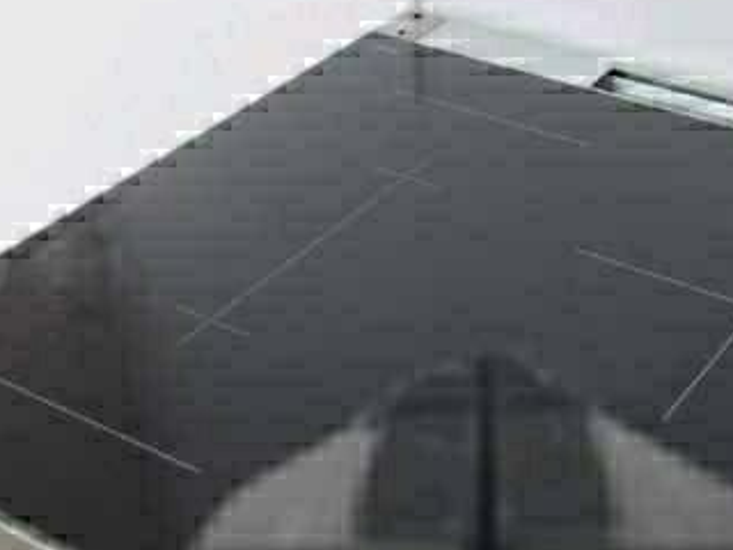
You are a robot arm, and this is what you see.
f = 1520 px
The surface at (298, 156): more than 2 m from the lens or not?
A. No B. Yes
A. No
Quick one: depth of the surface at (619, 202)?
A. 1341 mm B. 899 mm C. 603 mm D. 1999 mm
B. 899 mm
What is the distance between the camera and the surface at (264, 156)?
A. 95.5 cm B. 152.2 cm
A. 95.5 cm
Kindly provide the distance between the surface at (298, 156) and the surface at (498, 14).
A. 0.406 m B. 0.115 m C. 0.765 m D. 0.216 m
D. 0.216 m
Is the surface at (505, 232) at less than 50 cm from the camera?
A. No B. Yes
A. No
